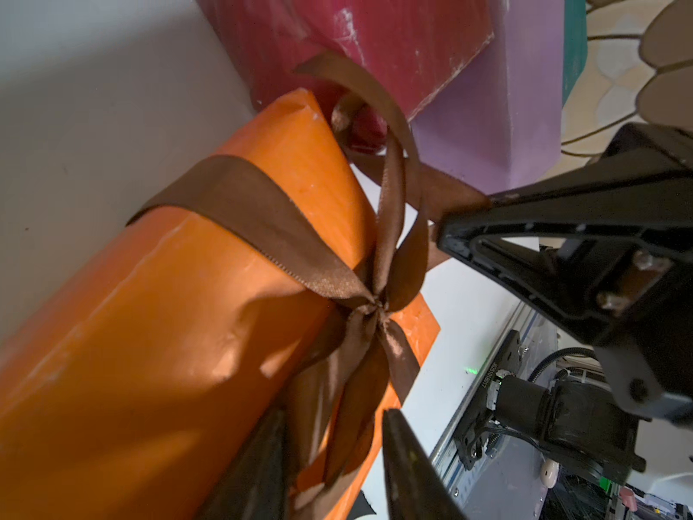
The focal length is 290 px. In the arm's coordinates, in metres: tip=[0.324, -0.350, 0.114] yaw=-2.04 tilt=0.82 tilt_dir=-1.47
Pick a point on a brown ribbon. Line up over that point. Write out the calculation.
Brown ribbon: at (360, 289)
Spot straight below the gripper: (334, 420)
Error right in the image ≈ 0.015 m
Error up in the image ≈ 0.040 m
Image right, in the arm's axes = (cos(yaw), sin(yaw)) = (cos(-2.04), sin(-2.04)) = (-0.452, -0.892)
Image up, in the arm's axes = (-sin(yaw), cos(yaw)) = (0.892, -0.452)
Move = error right × image right + error up × image up = 0.015 × (-0.452, -0.892) + 0.040 × (0.892, -0.452) = (0.029, -0.031) m
Goal = tip + move = (0.324, -0.350) + (0.029, -0.031) = (0.353, -0.381) m
Distance to move = √(0.029² + (-0.031)²) = 0.042 m
Lined up before moving (within 0.02 m)? 0.042 ≥ 0.02, so no
